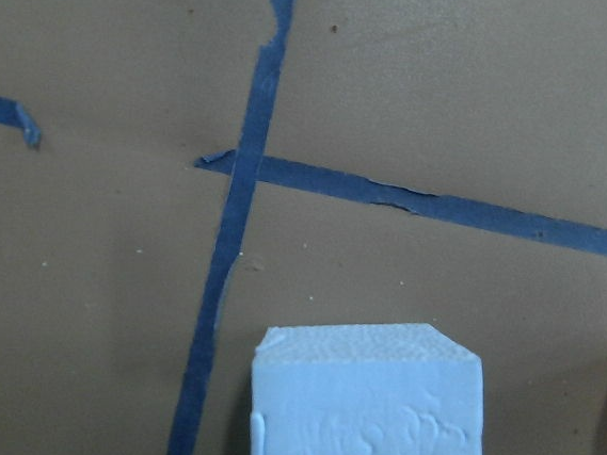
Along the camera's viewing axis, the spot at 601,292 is 18.2cm out.
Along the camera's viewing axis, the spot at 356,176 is 18.4cm out.
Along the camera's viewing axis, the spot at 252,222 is 18.5cm out.
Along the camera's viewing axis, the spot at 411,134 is 18.4cm out.
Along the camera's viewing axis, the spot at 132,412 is 18.4cm out.
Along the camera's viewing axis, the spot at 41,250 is 18.6cm out.
